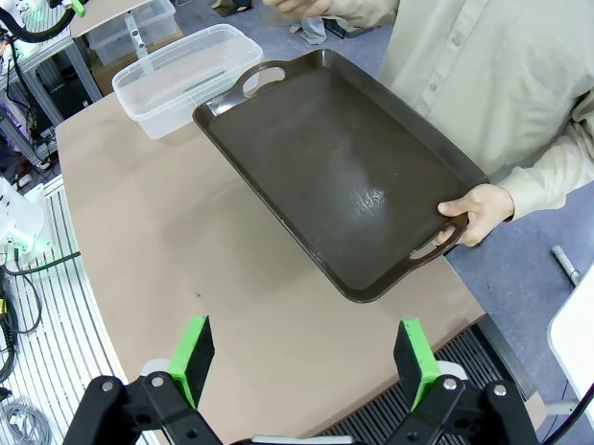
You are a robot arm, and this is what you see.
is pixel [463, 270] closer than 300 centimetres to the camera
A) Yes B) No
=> A
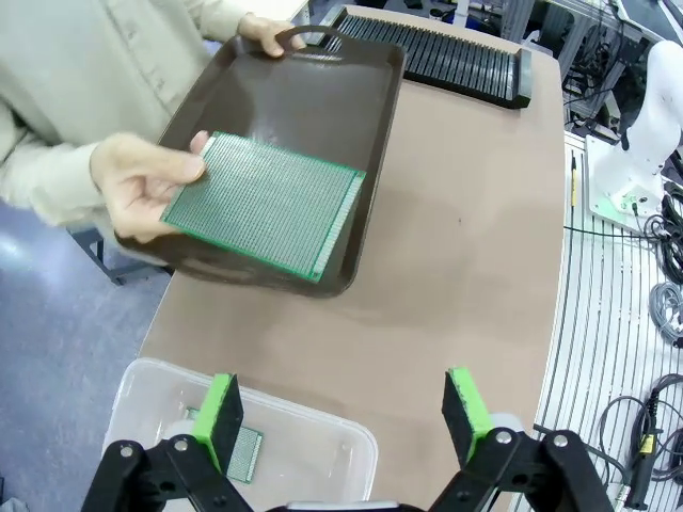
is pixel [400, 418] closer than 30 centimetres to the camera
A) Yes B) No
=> B
